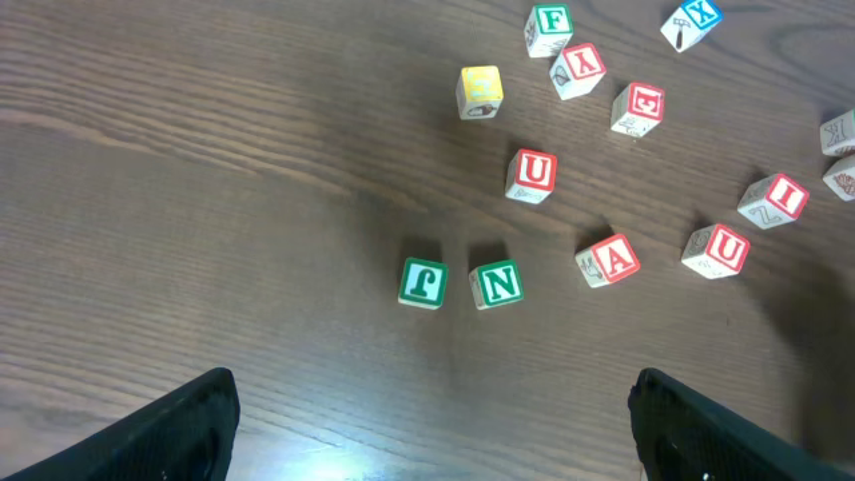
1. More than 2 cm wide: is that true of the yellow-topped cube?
Yes
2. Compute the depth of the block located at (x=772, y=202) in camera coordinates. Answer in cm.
34.5 cm
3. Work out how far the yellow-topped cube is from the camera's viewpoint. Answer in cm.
34.6 cm
